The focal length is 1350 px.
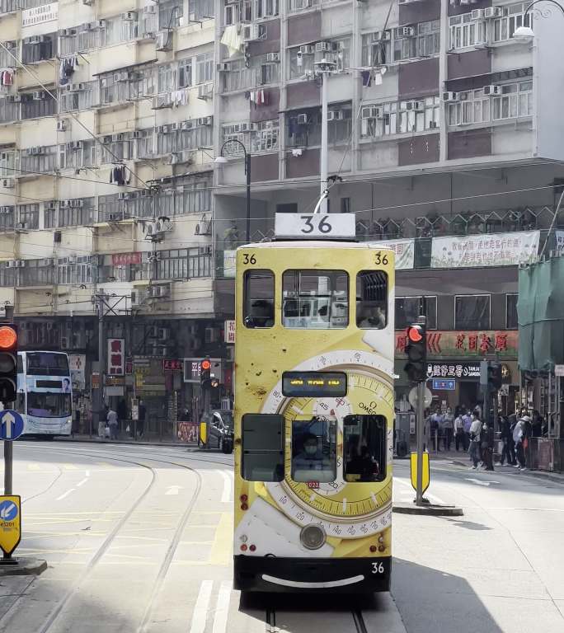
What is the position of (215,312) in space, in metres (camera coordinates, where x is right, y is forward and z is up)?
(-2.72, 55.34, 0.15)

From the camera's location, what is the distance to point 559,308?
36875 mm

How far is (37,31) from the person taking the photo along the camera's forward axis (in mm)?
65625

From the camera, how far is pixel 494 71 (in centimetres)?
4547

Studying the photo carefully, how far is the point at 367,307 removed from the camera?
13.3 m

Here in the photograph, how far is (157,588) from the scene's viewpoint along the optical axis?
14.6 meters

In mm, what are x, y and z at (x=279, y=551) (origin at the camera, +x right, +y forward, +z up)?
(-20, 13133, -2287)

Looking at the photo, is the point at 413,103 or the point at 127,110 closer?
the point at 413,103

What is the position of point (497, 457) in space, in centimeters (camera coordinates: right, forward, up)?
(660, 4138, -433)

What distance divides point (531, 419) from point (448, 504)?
1360 cm

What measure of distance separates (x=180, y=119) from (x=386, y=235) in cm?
1364

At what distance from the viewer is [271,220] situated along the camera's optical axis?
55.8 metres

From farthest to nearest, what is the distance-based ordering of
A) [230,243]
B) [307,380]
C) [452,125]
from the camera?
[230,243] > [452,125] > [307,380]

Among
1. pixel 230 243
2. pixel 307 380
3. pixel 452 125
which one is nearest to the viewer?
pixel 307 380

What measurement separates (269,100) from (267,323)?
1625 inches

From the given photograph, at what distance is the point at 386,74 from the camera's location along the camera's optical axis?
49125 millimetres

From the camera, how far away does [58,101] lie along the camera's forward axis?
212 feet

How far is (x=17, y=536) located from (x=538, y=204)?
33.9 m

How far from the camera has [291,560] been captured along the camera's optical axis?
13.1 m

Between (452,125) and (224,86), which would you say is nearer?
(452,125)

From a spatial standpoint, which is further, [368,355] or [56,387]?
[56,387]

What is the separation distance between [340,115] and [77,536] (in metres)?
33.1

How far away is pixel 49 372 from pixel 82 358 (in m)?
10.2
